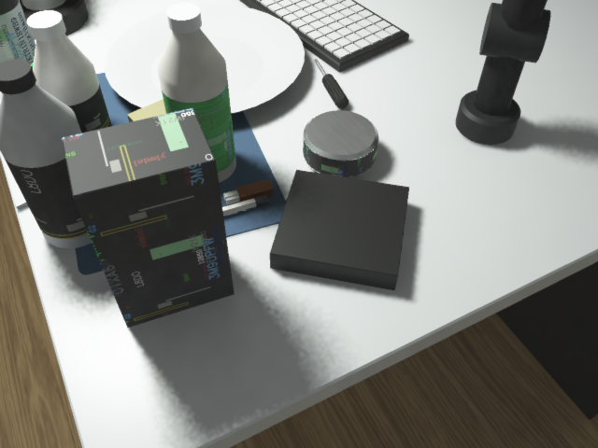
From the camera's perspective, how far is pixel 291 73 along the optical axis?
0.75 metres

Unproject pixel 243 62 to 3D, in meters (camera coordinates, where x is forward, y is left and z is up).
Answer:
(0.792, 0.076, 0.220)

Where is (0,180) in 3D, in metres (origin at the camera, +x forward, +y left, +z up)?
(1.960, 1.004, 0.146)

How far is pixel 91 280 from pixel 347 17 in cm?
53.6

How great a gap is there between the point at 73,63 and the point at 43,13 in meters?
0.05

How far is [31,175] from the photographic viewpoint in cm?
50.7

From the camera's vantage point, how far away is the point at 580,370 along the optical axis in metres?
1.39

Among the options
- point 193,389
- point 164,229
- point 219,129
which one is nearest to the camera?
point 164,229

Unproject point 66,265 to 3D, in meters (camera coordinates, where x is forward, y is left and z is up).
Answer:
(0.572, 0.228, -0.041)

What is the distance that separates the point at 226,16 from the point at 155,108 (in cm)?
26.4

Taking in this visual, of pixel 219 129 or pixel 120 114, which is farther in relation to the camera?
pixel 120 114

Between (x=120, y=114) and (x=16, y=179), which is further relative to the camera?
(x=120, y=114)

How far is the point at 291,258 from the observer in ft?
1.81

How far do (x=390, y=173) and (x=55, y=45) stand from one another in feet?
1.20

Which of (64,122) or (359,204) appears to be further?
(359,204)

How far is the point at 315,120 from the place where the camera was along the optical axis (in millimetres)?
666

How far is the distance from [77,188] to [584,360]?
1317 mm

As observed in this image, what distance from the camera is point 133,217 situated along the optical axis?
43.0 centimetres

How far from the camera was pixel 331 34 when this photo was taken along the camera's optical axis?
820 mm

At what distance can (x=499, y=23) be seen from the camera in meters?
0.59

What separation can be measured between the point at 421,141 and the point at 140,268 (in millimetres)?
379

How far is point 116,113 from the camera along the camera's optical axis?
0.72 m

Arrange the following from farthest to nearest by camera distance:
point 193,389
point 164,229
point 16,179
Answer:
point 16,179, point 193,389, point 164,229
